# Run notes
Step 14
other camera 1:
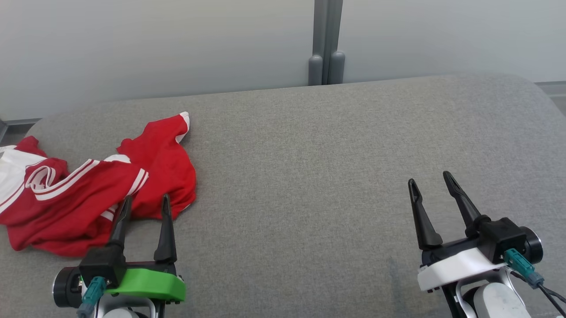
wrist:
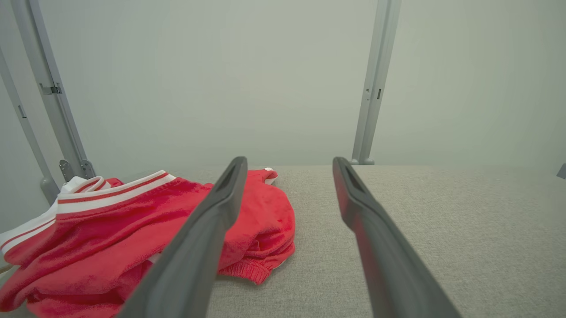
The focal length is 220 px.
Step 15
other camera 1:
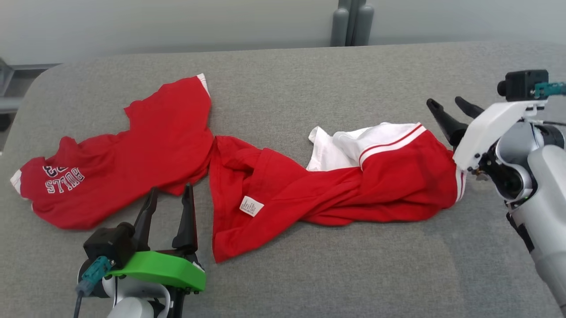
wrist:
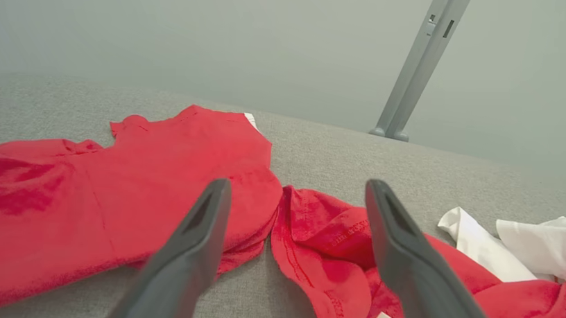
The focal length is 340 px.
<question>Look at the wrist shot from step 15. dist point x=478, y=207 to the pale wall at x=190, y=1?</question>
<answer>distance from point x=478, y=207 to the pale wall at x=190, y=1 is roughly 0.593 m</answer>
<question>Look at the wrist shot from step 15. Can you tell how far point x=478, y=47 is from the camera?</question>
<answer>The scene depth at point x=478, y=47 is 0.707 m.</answer>
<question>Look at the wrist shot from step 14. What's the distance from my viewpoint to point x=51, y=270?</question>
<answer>Point x=51, y=270 has a depth from the camera of 0.175 m.</answer>
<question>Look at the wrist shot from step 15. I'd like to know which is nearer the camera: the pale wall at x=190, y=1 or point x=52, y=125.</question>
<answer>In the comparison between the pale wall at x=190, y=1 and point x=52, y=125, the closer to the camera is point x=52, y=125.</answer>
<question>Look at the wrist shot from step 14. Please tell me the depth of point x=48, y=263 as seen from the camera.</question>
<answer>Measured from the camera, point x=48, y=263 is 0.175 m away.</answer>
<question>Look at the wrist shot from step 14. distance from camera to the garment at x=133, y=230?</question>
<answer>The distance between the lens and the garment at x=133, y=230 is 0.203 m.</answer>
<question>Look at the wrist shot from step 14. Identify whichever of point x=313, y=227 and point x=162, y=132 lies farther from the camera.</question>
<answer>In terms of distance to the camera, between point x=313, y=227 and point x=162, y=132 the larger belongs to point x=162, y=132.</answer>
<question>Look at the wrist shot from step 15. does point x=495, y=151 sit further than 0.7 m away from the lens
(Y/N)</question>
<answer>Y</answer>
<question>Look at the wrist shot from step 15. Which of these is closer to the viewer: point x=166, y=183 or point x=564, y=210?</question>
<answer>From the camera's viewpoint, the closer of point x=166, y=183 and point x=564, y=210 is point x=166, y=183.</answer>
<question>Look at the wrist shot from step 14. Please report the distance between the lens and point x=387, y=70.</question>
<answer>Measured from the camera, point x=387, y=70 is 0.703 m away.</answer>
